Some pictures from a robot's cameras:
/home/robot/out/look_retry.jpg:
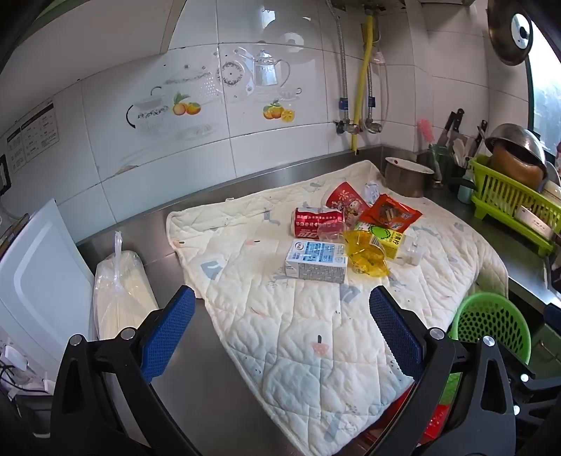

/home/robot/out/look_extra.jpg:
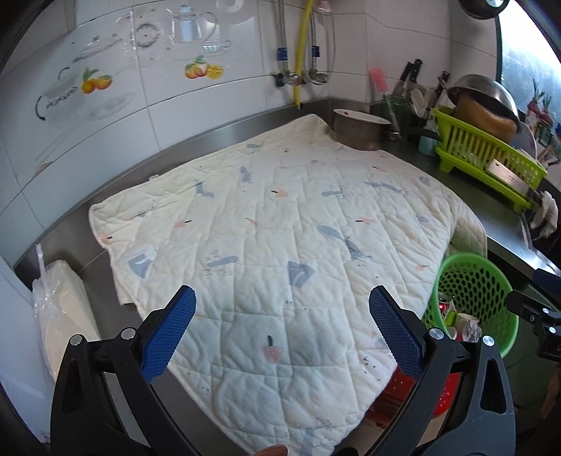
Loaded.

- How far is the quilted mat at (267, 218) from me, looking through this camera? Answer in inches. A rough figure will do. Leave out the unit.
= 15
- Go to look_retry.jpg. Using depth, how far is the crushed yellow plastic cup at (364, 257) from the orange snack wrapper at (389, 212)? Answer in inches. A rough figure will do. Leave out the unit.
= 4
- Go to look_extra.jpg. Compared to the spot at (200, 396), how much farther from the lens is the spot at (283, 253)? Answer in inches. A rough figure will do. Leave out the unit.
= 6
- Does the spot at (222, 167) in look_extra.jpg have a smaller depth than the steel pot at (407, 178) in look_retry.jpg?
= Yep
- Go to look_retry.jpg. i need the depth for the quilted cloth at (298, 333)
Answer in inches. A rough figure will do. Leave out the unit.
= 11
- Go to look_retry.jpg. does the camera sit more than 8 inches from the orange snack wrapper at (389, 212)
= Yep
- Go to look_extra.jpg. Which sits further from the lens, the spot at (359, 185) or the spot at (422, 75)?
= spot at (422, 75)
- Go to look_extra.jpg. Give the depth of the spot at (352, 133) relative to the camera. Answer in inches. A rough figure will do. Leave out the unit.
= 22
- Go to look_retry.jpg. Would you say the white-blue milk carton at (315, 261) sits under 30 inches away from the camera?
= Yep
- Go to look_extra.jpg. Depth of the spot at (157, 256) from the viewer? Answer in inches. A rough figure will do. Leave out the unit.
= 13
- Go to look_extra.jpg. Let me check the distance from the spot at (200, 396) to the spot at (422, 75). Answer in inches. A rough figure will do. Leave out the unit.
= 43
